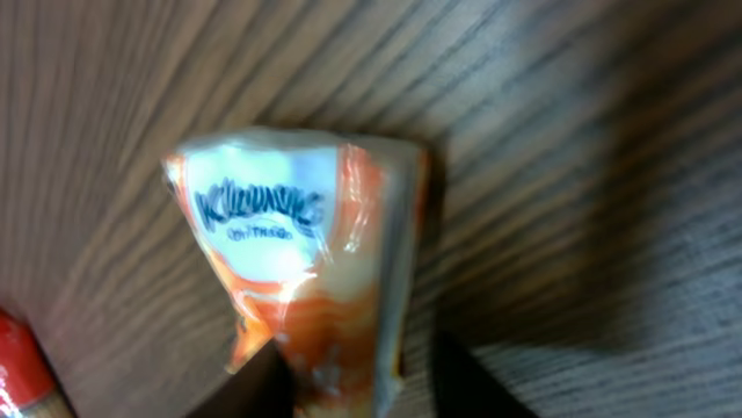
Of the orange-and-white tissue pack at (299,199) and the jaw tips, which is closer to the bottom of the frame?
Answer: the jaw tips
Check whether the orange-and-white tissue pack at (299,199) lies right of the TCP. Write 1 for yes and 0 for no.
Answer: 0
